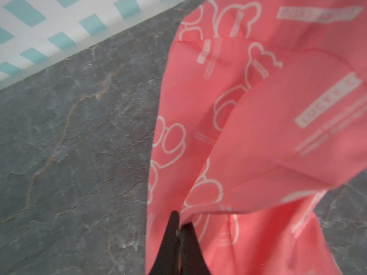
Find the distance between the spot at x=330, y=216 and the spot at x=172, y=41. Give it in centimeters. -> ~20.7 centimeters
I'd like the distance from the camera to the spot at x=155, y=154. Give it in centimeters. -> ~14.7 centimeters
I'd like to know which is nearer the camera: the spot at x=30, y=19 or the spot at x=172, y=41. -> the spot at x=172, y=41
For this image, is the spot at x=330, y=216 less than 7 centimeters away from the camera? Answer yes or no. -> no
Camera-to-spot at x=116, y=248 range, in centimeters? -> ~15.6 centimeters
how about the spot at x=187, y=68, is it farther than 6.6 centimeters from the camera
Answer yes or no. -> yes
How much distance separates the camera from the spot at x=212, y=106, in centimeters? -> ~14.7 centimeters
